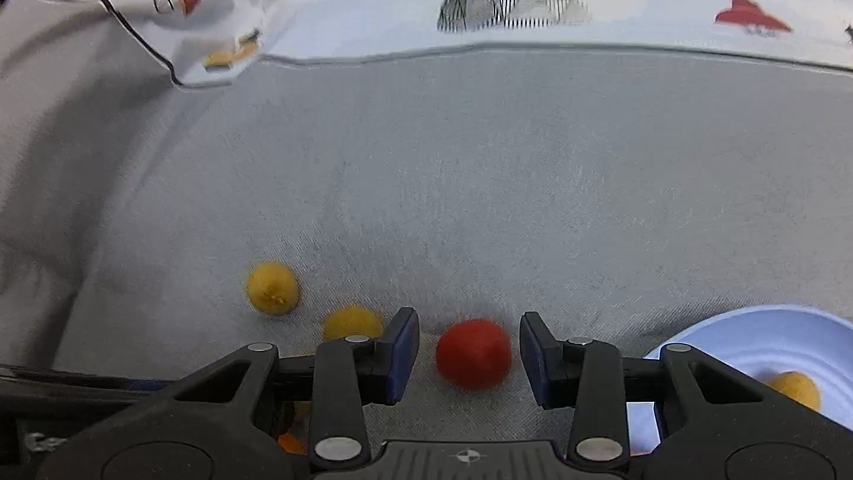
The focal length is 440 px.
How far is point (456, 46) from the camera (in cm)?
30.8
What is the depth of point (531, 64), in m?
0.29
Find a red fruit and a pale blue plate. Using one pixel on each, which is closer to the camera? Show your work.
Red fruit: at (474, 354), depth: about 16.9 cm
Pale blue plate: at (830, 352), depth: about 14.4 cm
Depths: 14.4 < 16.9
Closer: pale blue plate
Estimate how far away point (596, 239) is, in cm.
21.1
